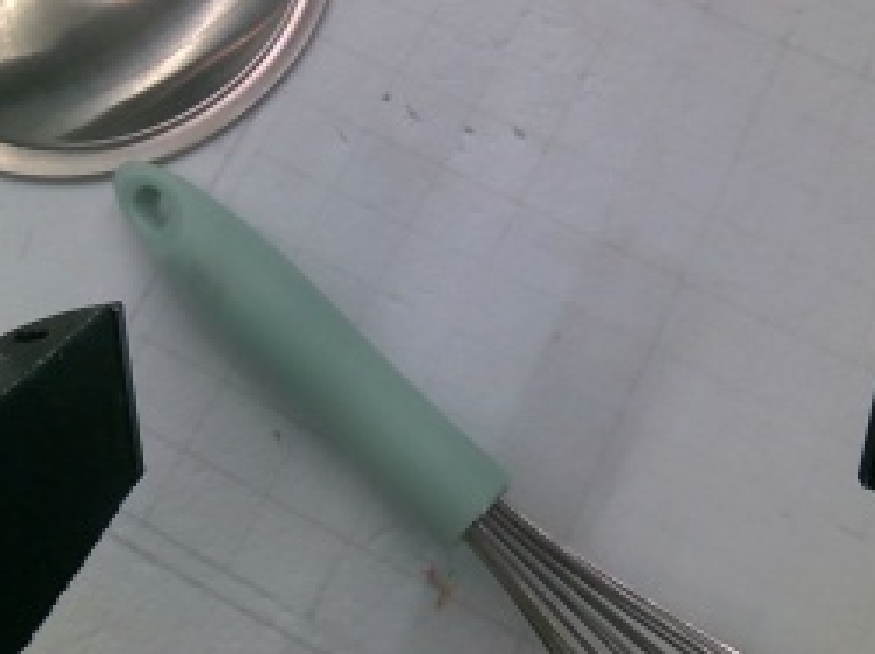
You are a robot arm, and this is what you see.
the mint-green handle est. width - 25 mm
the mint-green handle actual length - 124 mm
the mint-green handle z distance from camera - 183 mm
